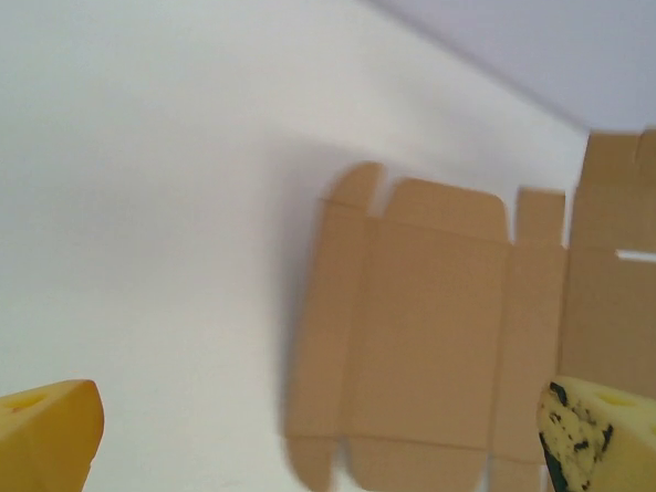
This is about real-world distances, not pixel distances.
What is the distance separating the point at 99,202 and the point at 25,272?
5.5 centimetres

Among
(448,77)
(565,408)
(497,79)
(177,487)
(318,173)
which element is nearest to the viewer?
(565,408)

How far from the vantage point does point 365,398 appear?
0.286 meters

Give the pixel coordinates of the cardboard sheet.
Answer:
[428, 339]

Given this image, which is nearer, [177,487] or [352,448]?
[177,487]

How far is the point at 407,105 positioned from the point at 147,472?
39.0 cm

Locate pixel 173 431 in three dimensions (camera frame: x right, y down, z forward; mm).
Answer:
(-83, 100, 230)

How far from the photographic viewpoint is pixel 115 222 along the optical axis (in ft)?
0.820

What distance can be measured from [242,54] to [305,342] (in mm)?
235

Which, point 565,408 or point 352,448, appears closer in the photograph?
point 565,408

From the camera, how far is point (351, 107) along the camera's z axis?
0.400 m

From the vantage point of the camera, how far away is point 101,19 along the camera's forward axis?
0.948ft

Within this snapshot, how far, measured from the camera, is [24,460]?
0.069 metres

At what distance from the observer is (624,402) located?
3.17 inches

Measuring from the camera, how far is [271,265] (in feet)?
0.976

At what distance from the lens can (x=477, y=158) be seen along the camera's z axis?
0.486 m

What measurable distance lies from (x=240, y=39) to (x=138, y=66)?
3.81 inches

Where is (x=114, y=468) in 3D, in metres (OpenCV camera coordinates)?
(-0.105, 0.110, 0.210)
